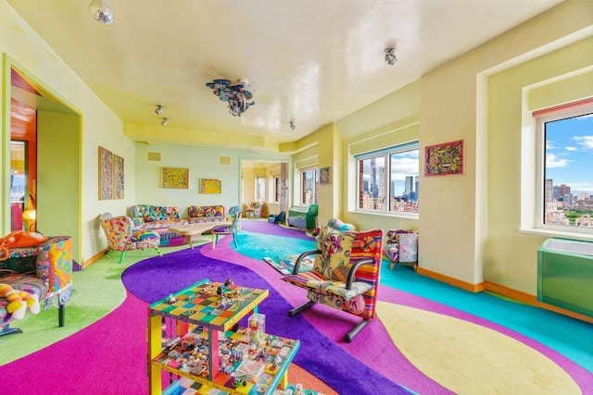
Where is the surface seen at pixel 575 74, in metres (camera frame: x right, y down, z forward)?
(2.67, -1.18, 2.44)

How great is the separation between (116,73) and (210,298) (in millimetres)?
3470

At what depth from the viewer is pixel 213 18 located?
2352mm

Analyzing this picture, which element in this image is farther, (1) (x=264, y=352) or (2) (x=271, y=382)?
(1) (x=264, y=352)

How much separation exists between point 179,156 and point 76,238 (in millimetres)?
3998

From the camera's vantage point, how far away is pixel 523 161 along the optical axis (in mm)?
2768

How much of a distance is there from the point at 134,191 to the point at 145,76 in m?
4.17

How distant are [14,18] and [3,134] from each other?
105 centimetres

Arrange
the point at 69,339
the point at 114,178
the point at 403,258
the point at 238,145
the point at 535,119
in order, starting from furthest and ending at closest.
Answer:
the point at 238,145
the point at 114,178
the point at 403,258
the point at 535,119
the point at 69,339

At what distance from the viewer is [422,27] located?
2.46 metres

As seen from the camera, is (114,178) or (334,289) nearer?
(334,289)

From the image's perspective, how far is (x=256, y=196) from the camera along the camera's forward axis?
12703mm

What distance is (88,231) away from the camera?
12.7 feet

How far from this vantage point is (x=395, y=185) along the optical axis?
16.7ft

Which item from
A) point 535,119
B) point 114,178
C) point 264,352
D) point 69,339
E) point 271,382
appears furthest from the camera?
point 114,178

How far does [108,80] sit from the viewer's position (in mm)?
3639

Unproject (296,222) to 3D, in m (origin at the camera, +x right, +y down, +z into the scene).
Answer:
(0.01, 0.78, 7.95)

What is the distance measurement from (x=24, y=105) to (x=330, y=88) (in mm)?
4146

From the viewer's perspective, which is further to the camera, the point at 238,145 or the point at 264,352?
the point at 238,145

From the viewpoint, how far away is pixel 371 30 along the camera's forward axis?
98.7 inches

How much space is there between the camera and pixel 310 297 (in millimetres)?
2447

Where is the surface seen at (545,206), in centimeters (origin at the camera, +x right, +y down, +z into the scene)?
(276, 10, 283)

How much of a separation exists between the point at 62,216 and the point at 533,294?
19.2ft
